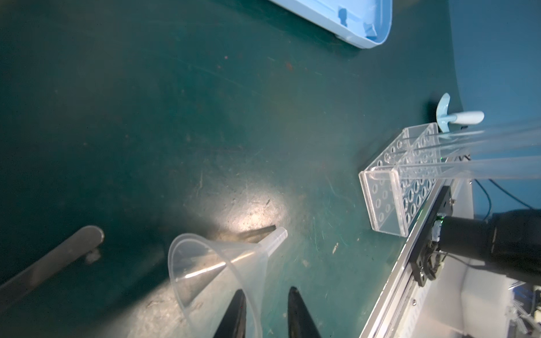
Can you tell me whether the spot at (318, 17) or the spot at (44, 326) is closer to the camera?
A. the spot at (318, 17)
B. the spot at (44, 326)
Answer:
B
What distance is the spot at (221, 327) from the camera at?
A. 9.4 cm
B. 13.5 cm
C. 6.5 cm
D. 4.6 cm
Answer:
C
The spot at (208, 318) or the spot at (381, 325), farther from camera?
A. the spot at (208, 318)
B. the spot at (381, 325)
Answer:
B
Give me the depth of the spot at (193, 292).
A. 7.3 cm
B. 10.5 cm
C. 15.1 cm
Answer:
B
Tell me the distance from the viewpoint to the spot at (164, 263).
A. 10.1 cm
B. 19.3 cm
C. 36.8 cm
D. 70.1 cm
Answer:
A
